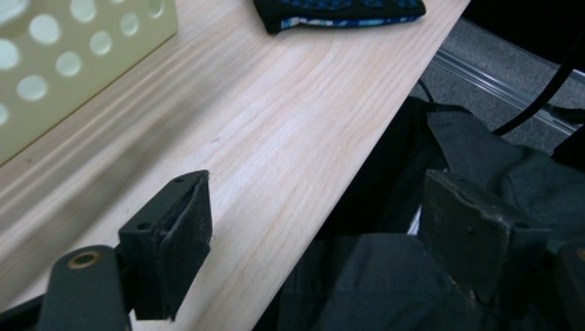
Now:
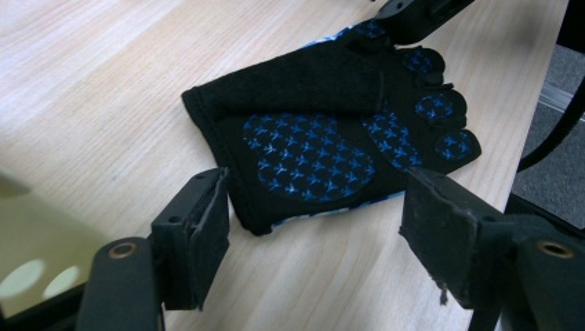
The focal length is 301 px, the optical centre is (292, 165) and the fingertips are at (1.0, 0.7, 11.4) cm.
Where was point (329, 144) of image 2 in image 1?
out of view
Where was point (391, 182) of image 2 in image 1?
[361, 11]
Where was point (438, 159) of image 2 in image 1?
[394, 6]
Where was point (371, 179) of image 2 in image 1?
[349, 7]
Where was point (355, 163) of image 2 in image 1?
out of view
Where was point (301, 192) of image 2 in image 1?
[302, 4]
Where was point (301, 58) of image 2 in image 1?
out of view
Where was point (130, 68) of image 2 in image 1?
out of view
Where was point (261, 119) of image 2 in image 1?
out of view
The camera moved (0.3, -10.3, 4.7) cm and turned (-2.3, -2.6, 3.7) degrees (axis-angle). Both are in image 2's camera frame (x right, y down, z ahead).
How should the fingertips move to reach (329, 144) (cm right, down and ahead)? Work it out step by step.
In image 1: out of view, so can't triangulate
Depth by eye ≈ 12.0 cm
Right of the camera = (x - centre x) × depth / focal length = (329 - 292) × 12.0 / 301 = 1.5 cm
Down from the camera = (y - centre y) × depth / focal length = (144 - 165) × 12.0 / 301 = -0.8 cm
From the fingertips = (right, down, depth) - fingertips = (1.5, -0.8, 12.0) - (1.0, 0.7, 11.4) = (0.5, -1.5, 0.6) cm
Would the fingertips close on that exact spot? maybe
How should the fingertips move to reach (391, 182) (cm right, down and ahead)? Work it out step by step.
In image 1: (361, 11)
Lens distortion: small
Corrected for the turn = (361, 11) rotated by (2.3, 2.6, -3.7) degrees = (366, -11)
Disparity in y = -11 - 182 = -193 px
Pixels from centre = -11 - 165 = -176 px
Depth = (focal length × move down - pixels from centre × move ahead) / disparity = (301 × (-10.3) - (-176) × 4.7) / (-193) = (-3100.3 - (-827.2)) / (-193) = -2273.1 / (-193) = 11.8 cm
Right of the camera = (x - centre x) × depth / focal length = (391 - 292) × 11.8 / 301 = 3.9 cm
Down from the camera = (y - centre y) × depth / focal length = (182 - 165) × 11.8 / 301 = 0.7 cm
From the fingertips = (right, down, depth) - fingertips = (3.9, 0.7, 11.8) - (1.0, 0.7, 11.4) = (2.9, 0.0, 0.4) cm
Would the fingertips close on that exact spot? maybe
